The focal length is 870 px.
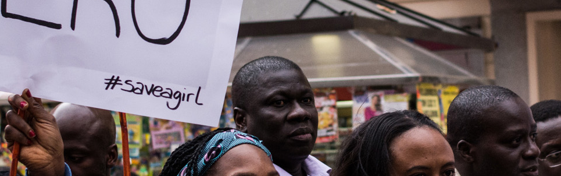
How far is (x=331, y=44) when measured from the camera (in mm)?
7080

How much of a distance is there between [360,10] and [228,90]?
1.38m

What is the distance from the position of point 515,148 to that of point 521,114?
0.44 feet

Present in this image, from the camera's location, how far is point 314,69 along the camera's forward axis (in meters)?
6.80

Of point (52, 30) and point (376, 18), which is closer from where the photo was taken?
point (52, 30)

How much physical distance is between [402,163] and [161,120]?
468cm

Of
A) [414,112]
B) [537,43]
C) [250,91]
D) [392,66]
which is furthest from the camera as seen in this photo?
[537,43]

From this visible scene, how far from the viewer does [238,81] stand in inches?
146

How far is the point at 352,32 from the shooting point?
7153mm

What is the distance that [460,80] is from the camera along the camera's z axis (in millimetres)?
7233

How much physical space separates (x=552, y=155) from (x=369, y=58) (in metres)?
3.35

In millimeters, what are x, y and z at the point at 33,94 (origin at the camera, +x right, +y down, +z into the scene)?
(-600, 16, 2181)

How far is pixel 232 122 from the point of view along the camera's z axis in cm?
715

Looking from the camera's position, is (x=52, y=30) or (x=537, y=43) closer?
(x=52, y=30)

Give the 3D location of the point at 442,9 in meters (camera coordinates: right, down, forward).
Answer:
(1.91, -0.93, 10.14)

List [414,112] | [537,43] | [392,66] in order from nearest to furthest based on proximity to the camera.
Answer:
1. [414,112]
2. [392,66]
3. [537,43]

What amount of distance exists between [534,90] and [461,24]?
3.89 ft

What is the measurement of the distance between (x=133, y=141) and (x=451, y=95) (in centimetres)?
263

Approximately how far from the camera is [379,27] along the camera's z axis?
24.1ft

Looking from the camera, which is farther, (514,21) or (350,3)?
(514,21)

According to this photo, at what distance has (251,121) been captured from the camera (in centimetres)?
353

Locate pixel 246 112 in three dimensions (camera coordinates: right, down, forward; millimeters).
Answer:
(-137, 100, 3598)

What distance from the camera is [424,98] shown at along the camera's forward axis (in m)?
6.82
